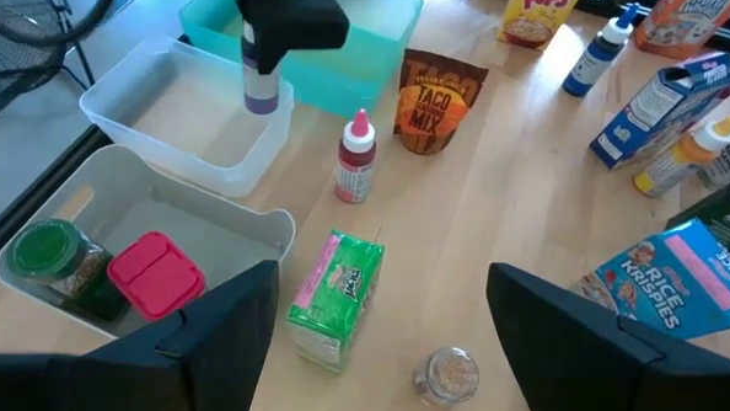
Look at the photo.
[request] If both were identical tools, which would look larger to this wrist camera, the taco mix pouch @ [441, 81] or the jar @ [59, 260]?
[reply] The jar.
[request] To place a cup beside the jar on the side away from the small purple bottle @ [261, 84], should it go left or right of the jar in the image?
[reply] Left.
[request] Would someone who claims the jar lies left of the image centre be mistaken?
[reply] No.
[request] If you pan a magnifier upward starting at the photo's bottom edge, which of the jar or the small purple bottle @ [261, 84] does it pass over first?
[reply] The jar.
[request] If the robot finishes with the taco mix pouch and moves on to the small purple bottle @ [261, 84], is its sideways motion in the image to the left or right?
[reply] Left.
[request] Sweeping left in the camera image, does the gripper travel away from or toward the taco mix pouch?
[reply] Away from.
